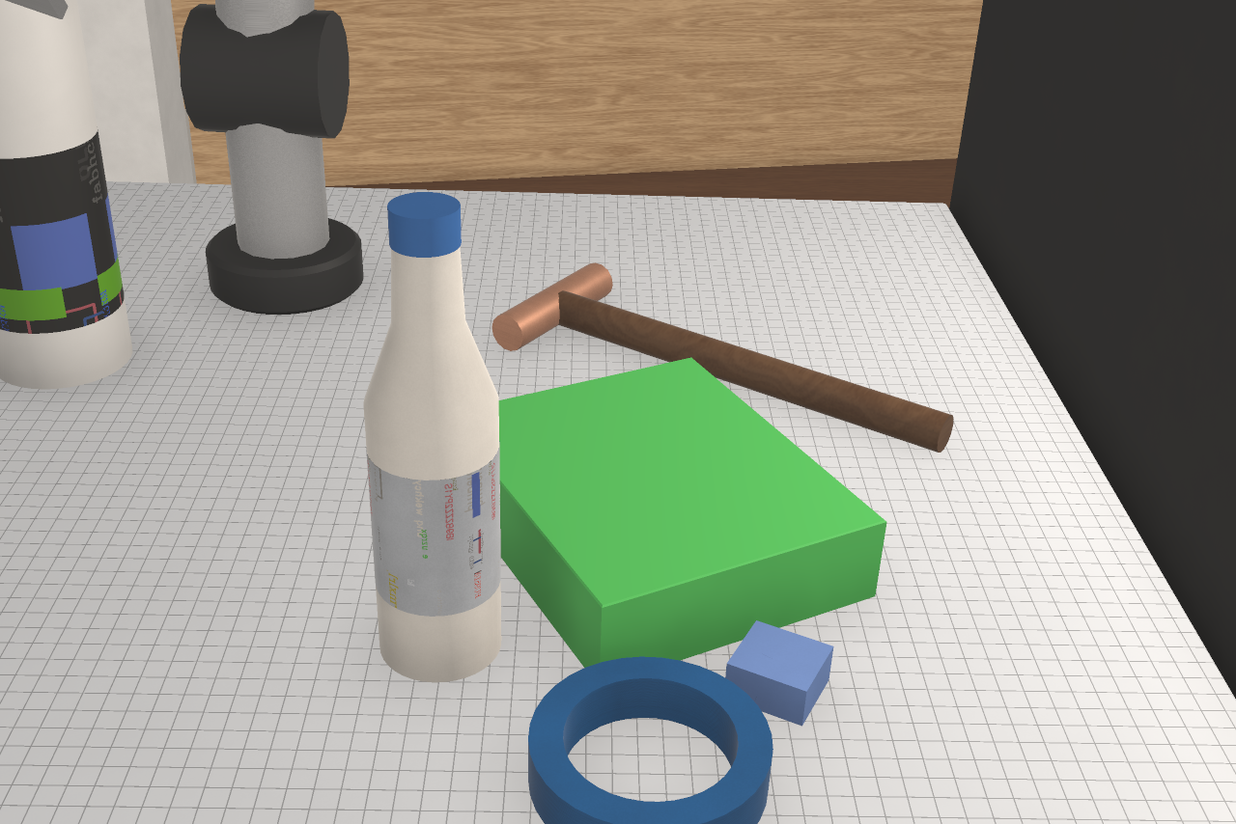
The range from the camera to the box seen at column 672, row 516 is 70.7 centimetres.
Measured point to point, the box seen at column 672, row 516 and the hammer seen at column 716, row 357 are 23.5 centimetres apart.
Going straight from the bottle seen at column 433, row 459 to the spot at pixel column 1202, row 38 covers 47.0 centimetres.
Between the hammer seen at column 716, row 357 and the spot at pixel column 1202, row 38, the one that comes first in depth is the spot at pixel column 1202, row 38.
Measured from the camera, the spot at pixel column 90, row 241 is 86.9 centimetres away.
